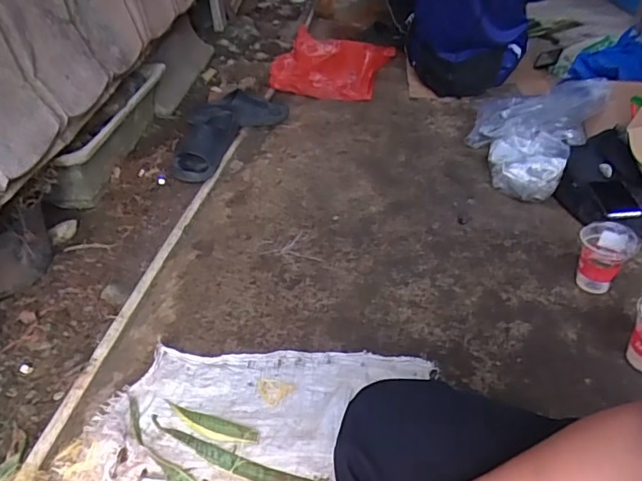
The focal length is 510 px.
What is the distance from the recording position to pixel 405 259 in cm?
104.5

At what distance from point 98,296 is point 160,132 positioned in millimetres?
583

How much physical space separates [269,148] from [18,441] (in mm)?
915

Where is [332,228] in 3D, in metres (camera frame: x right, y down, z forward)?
(0.025, -0.026, 1.128)

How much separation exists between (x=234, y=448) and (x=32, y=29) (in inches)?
28.95

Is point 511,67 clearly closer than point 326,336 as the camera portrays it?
No

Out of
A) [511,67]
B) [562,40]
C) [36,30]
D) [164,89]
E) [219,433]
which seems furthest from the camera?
[562,40]

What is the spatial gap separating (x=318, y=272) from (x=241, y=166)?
457mm

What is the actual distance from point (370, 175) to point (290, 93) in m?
0.489

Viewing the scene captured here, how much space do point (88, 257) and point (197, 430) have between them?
490mm

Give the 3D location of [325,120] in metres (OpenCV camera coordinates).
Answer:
(0.014, -0.373, 1.574)

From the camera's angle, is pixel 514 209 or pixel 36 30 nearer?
pixel 36 30

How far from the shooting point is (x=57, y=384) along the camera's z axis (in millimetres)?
823

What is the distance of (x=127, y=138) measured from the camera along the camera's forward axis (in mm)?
1282

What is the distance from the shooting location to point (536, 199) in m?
1.182

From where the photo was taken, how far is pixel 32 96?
2.677 ft

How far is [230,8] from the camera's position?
5.682 feet

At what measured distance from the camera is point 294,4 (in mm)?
2034

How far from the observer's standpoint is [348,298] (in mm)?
966

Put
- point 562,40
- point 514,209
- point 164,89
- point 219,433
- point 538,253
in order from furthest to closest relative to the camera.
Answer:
point 562,40
point 164,89
point 514,209
point 538,253
point 219,433

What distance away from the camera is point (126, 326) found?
925mm

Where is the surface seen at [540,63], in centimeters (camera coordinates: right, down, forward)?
(87.6, -70.6, 201.5)
